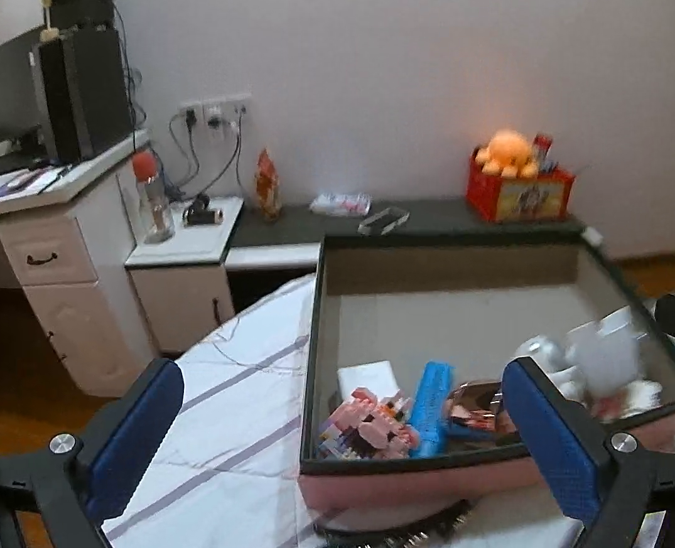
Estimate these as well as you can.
line length the blue case located at column 431, row 408 to the box located at column 318, row 341: 91 mm
the box located at column 318, row 341 depth (from camera): 269 mm
the blue case located at column 431, row 408 range from camera: 247 mm
the spot at pixel column 328, row 79 or the spot at pixel column 549, row 450 nearer camera: the spot at pixel column 549, row 450
